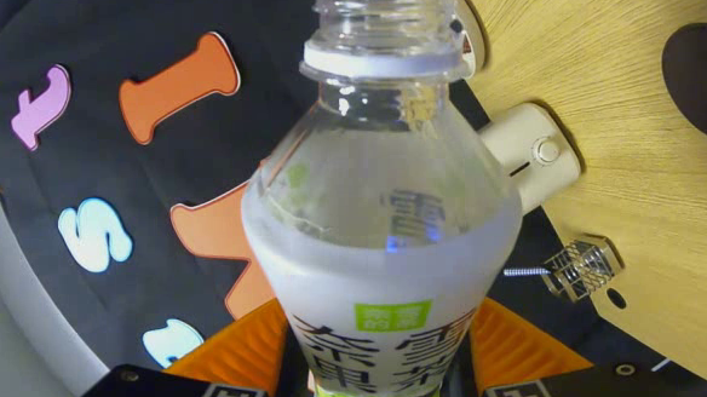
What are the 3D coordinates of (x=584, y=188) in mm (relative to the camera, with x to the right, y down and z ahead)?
(320, -3, 491)

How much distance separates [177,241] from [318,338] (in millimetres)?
832

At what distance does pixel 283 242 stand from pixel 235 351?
0.058m

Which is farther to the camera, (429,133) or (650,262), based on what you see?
(650,262)

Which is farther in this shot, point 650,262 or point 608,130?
point 650,262

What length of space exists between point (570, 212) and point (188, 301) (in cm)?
82.3

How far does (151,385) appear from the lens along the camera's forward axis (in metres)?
0.082

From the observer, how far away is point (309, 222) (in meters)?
0.077

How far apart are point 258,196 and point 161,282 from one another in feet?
3.013

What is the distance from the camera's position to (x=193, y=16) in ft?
2.442

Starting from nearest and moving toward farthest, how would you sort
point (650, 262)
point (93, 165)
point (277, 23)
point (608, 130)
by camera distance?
point (608, 130), point (650, 262), point (277, 23), point (93, 165)

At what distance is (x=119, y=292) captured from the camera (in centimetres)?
89.1

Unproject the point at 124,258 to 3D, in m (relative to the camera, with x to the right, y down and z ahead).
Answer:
(-0.567, 0.198, 0.868)

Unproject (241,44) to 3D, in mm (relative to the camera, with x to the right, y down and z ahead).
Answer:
(-239, -355, 739)

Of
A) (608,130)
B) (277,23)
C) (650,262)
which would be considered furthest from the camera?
(277,23)

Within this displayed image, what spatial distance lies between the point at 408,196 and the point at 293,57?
0.736 m

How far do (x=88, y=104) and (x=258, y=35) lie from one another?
50.8 cm

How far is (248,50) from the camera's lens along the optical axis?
73.9 centimetres

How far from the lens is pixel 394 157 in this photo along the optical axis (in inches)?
2.98

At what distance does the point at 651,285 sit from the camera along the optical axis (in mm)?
439

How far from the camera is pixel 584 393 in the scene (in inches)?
2.81

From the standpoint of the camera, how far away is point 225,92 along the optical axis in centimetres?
76.1

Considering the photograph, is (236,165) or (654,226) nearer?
(654,226)
